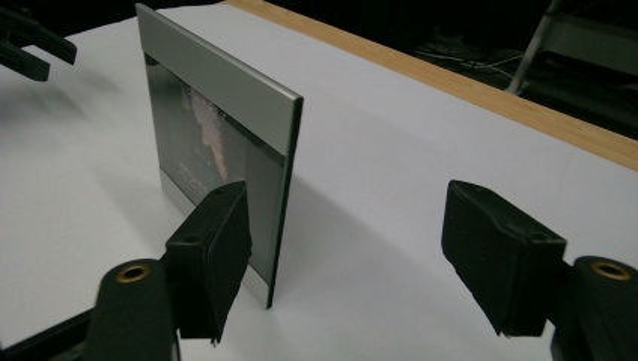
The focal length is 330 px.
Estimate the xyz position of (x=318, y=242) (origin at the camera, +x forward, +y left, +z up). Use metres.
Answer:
(0.269, 0.000, -0.052)

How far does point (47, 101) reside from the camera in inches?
15.86

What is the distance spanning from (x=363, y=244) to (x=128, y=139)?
0.279m

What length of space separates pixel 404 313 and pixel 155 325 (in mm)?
211

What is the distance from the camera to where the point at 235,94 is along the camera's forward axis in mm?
168

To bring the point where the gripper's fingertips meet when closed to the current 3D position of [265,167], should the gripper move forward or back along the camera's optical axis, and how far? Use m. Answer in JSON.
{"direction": "forward", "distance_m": 0.058}

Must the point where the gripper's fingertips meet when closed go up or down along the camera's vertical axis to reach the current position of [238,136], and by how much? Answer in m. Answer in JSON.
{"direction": "up", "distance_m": 0.031}

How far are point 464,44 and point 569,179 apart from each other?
6.748 ft

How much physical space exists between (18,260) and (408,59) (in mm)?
506

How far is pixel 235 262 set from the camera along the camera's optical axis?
82 mm

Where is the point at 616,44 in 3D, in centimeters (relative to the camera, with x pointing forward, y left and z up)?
(123.5, -112.9, 51.5)

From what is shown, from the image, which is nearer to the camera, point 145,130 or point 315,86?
point 145,130

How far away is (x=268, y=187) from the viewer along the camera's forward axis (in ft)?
0.573

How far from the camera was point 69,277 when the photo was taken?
24.6 centimetres

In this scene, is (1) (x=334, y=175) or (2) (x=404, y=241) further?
(1) (x=334, y=175)

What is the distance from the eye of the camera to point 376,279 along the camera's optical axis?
0.248 metres

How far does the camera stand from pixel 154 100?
0.243 meters

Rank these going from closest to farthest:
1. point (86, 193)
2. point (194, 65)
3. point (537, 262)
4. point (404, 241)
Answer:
point (537, 262)
point (194, 65)
point (404, 241)
point (86, 193)

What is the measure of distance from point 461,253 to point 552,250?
0.025 meters

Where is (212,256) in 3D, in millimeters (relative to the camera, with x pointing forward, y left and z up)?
(68, 22, -16)

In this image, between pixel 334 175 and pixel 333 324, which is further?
pixel 334 175

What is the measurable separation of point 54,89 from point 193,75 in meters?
0.357

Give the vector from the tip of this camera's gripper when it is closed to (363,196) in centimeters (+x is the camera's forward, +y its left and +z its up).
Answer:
(19.2, -3.3, -0.8)

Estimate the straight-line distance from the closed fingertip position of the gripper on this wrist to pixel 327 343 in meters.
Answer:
0.146

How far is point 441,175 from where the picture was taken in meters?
0.325

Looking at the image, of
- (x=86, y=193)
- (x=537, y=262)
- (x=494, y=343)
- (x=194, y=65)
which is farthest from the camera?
(x=86, y=193)

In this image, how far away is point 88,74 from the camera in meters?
0.448
